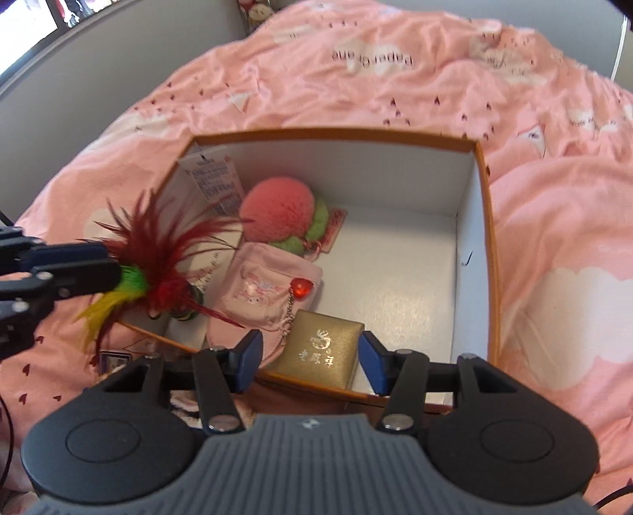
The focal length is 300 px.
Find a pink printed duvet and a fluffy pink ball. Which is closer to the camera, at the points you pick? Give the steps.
Pink printed duvet: pixel (550, 201), depth ~ 24.7 cm
Fluffy pink ball: pixel (280, 204), depth ~ 28.9 cm
Comparison: 24.7 < 28.9
Closer to the camera: pink printed duvet
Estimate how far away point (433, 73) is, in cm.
46.0
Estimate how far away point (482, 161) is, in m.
0.205
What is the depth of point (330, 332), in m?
0.238
